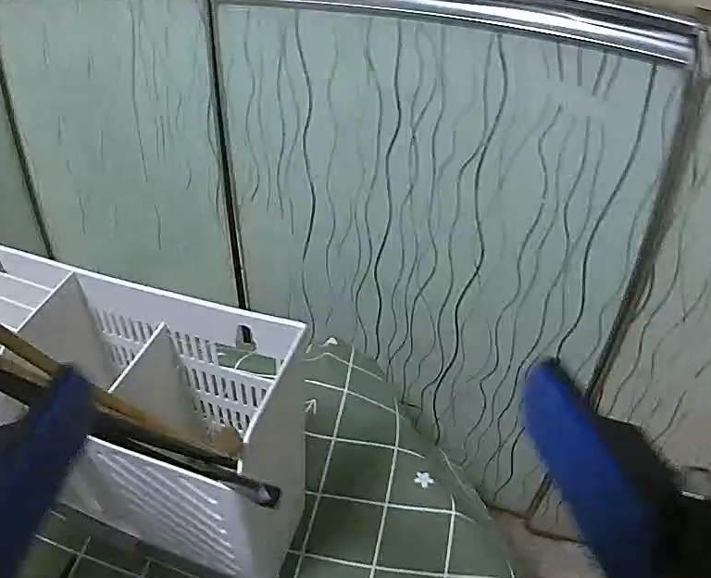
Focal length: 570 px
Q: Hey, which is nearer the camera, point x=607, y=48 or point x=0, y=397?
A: Point x=0, y=397.
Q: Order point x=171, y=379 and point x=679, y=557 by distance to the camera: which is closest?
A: Point x=679, y=557.
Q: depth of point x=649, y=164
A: 15.9 inches.
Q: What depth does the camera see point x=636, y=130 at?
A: 15.5 inches.
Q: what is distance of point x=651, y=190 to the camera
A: 16.4 inches.
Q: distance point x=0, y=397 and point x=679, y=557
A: 12.9 inches.
